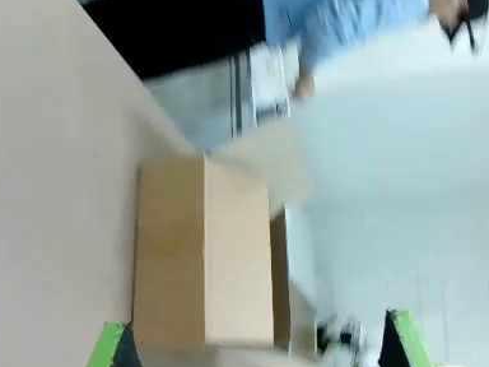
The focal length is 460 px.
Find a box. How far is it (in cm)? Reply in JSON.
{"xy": [209, 255], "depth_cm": 59.9}
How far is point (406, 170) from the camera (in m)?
2.983
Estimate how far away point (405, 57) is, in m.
2.074
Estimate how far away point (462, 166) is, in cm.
293.2
